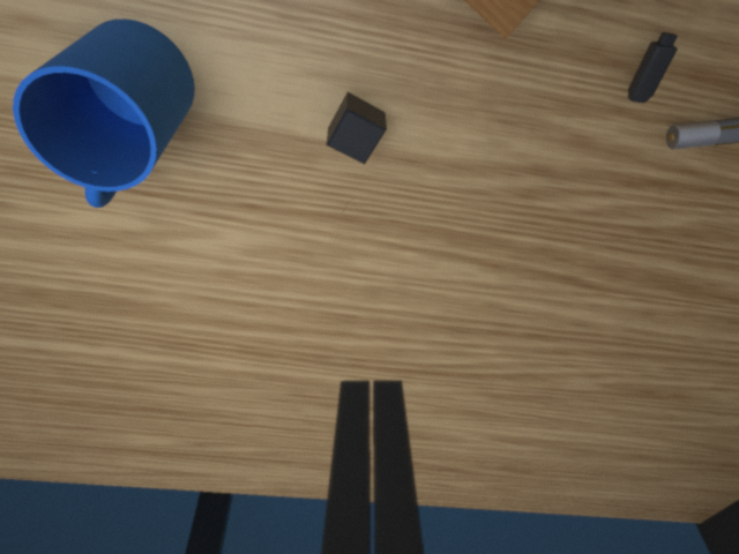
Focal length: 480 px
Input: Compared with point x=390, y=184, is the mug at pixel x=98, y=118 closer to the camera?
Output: Yes.
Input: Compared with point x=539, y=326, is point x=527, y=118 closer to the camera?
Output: Yes.
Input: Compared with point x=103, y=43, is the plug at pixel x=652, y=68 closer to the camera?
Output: No.
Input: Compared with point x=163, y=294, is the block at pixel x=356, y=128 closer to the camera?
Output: Yes.
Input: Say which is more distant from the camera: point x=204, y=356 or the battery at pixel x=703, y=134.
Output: It would be point x=204, y=356.
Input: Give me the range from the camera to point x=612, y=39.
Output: I'd say 32.4 cm.
